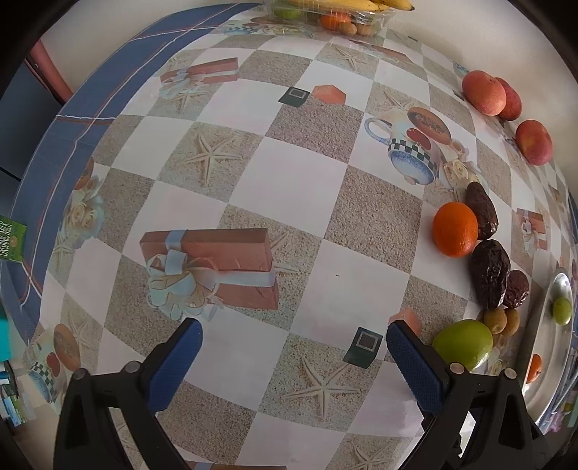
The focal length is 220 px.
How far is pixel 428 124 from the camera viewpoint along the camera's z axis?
0.160 m

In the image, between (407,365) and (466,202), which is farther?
(466,202)

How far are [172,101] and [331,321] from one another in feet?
0.773

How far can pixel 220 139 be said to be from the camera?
0.484 ft

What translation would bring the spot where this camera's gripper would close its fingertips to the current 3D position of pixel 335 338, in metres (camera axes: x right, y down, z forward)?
(0.026, 0.017, -0.002)

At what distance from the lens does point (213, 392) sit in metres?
0.119

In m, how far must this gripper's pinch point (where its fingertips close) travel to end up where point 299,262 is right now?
0.031

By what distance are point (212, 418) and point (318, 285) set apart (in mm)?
119

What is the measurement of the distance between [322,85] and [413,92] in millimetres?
105

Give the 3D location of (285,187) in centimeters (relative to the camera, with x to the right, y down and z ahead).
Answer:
(-0.5, -4.5, 14.3)

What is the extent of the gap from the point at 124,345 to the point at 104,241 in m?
0.082

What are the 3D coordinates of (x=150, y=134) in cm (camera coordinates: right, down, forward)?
(-12.6, -10.7, 14.7)

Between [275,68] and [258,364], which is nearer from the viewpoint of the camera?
[258,364]

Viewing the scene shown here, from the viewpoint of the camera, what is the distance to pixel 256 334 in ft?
0.416

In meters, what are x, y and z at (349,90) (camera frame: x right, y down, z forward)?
(0.052, -0.152, 0.161)

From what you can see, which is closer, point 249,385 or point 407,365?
point 407,365

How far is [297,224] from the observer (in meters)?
0.139

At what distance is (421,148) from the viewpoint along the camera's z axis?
0.155m

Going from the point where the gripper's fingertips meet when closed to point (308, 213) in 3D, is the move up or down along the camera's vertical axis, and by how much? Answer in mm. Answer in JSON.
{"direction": "up", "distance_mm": 61}

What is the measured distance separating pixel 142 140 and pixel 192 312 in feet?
0.515

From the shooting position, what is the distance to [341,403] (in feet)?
0.398

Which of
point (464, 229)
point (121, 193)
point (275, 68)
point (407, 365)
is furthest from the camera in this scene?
point (275, 68)

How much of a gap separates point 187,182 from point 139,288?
0.271 ft

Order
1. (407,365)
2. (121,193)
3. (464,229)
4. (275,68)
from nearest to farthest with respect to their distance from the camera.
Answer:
(407,365) → (464,229) → (121,193) → (275,68)

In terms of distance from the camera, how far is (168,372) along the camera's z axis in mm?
67

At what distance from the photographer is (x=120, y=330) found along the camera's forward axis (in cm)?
12.0

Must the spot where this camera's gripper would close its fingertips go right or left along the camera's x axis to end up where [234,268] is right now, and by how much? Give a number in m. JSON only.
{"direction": "left", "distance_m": 0.035}
